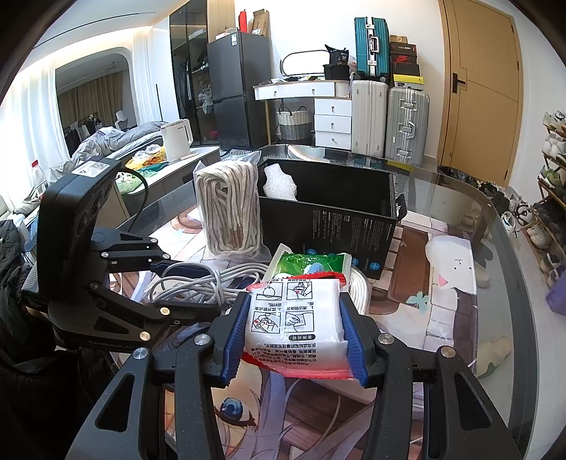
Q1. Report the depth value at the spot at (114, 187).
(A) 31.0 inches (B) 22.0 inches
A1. B

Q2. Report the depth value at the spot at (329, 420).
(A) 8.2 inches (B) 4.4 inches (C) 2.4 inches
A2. B

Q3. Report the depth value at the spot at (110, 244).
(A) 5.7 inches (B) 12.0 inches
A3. A

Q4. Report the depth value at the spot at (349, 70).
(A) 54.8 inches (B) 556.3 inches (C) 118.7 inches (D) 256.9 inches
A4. A

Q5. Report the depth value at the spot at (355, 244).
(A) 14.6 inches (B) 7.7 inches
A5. B

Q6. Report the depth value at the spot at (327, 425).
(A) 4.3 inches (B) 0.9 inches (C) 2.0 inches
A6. A

